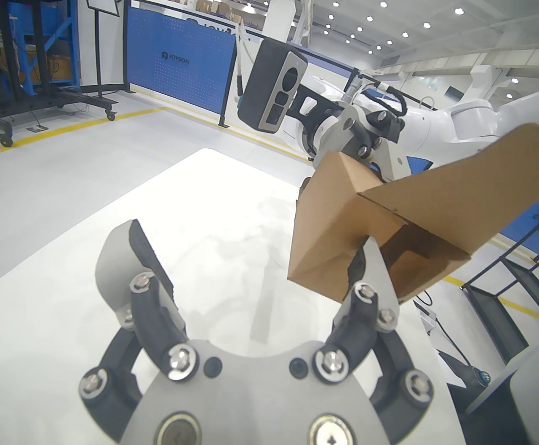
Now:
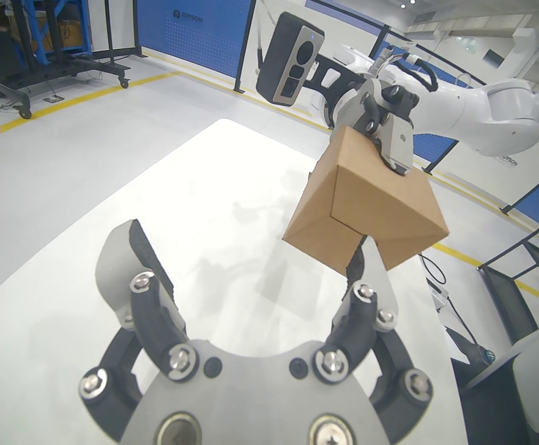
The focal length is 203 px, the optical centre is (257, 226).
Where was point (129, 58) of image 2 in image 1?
[117, 93]
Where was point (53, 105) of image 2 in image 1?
[36, 135]
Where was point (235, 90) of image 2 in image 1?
[219, 125]
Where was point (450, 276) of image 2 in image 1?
[436, 297]
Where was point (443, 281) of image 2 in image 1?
[429, 303]
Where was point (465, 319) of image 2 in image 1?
[456, 341]
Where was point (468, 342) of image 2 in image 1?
[462, 364]
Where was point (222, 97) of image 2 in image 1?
[207, 131]
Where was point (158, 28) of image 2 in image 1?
[147, 67]
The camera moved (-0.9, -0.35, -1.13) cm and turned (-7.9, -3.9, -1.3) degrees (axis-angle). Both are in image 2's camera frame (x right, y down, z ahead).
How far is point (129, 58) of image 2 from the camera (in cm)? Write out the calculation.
Same point in image 1: (117, 93)
Lens distortion: too large to triangulate
Depth ≈ 255.2 cm
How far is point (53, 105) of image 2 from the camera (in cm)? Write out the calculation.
Same point in image 1: (36, 135)
Lens distortion: too large to triangulate
Depth ≈ 142.0 cm
